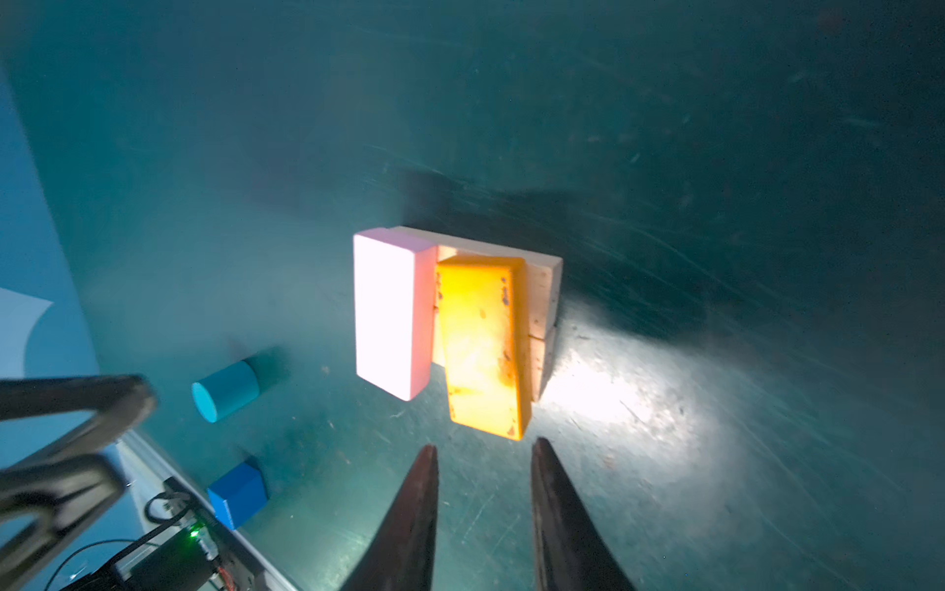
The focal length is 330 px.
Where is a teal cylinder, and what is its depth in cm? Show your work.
Location: (228, 388)
Edge pixels: (217, 372), (235, 410)
Size in pixels = √((235 - 217)² + (410 - 372)²) = 42 px
Actual size ≈ 2.9 cm
Depth = focal length · actual size / size in pixels = 330 · 2.9 / 42 = 22.8 cm
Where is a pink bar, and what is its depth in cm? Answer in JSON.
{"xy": [395, 259], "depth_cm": 11.7}
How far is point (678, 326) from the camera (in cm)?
10.6
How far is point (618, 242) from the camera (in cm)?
10.8
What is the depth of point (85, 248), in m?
0.368
